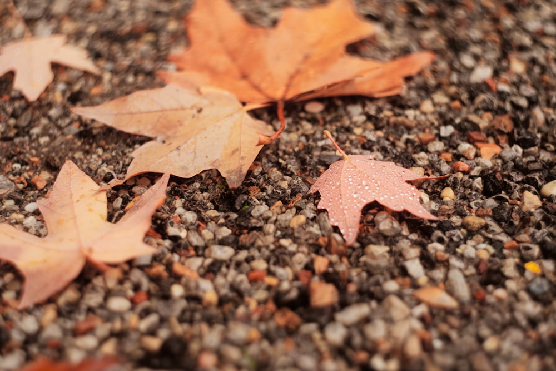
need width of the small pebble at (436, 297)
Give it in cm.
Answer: 0.7
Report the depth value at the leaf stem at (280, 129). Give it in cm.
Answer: 28.9
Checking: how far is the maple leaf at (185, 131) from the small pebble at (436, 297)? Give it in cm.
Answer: 11.5
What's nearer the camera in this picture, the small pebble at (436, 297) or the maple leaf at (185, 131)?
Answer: small pebble
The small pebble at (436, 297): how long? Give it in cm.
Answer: 1.6
